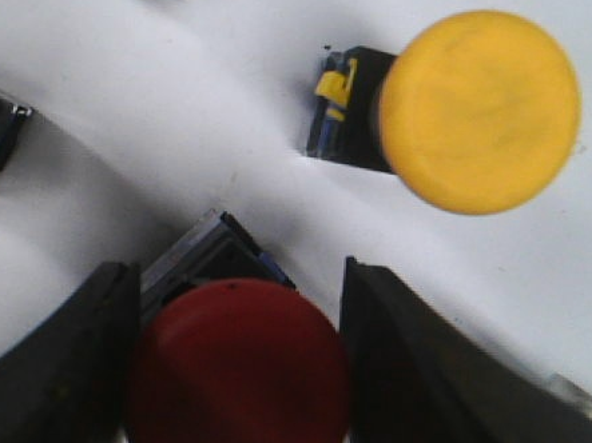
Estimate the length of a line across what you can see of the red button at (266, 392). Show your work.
Actual span ≈ 3.8 cm
Opposite edges: (128, 392), (348, 392)
Span in pixels = 348 − 128 = 220 px
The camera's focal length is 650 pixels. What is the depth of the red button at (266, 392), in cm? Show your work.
Depth = focal length × actual span ÷ span in pixels = 650 × 3.8 ÷ 220 = 11.2 cm
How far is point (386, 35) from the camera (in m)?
0.20
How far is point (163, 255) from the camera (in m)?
0.18
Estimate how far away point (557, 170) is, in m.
0.12
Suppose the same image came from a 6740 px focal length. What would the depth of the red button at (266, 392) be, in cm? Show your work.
Depth = focal length × actual span ÷ span in pixels = 6740 × 3.8 ÷ 220 = 116.4 cm
